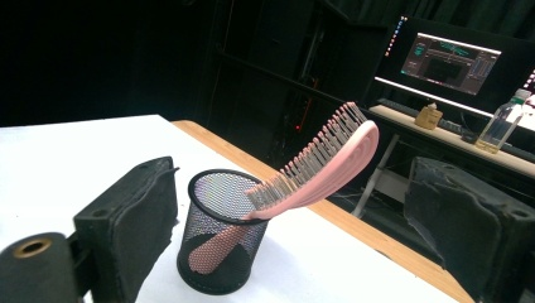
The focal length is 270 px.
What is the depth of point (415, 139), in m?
1.004
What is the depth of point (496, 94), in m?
1.273
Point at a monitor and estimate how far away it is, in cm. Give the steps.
Position in the image: (461, 66)
Opposite edges: (450, 104), (466, 28)
Apparent size = sqrt((466 - 450)^2 + (104 - 28)^2) = 78 px
Actual size: about 35.9 cm
Depth = focal length * actual size / apparent size = 270 * 35.9 / 78 = 124.3 cm
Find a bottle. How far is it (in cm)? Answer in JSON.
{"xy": [499, 129], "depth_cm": 104.8}
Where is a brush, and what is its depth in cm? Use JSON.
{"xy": [335, 157], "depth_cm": 20.1}
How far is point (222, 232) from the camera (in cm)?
24.5
